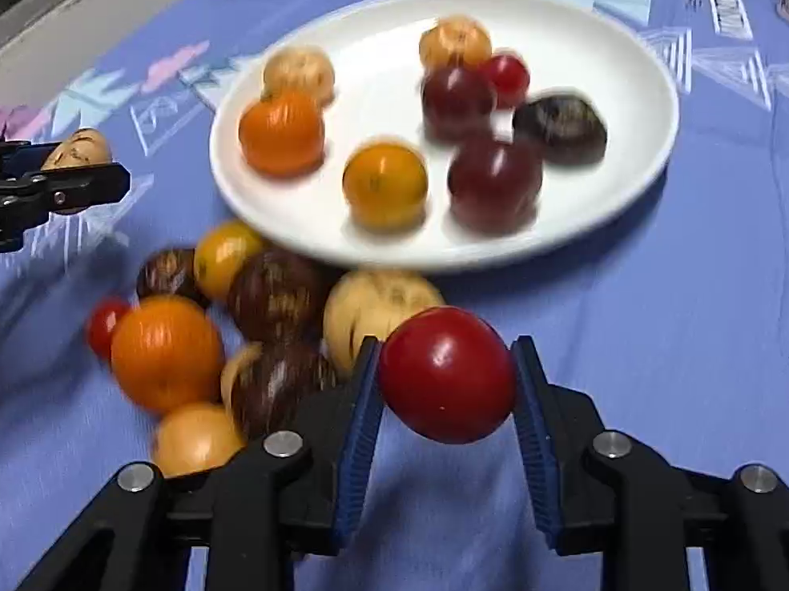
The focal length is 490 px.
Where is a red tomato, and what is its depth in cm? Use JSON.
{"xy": [445, 373], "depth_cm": 9.9}
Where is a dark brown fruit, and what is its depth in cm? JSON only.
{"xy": [276, 301], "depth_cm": 17.6}
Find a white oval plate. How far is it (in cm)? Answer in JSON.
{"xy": [570, 48], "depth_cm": 30.4}
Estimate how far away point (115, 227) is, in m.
0.256
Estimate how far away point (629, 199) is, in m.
0.185
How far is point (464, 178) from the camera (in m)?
0.200
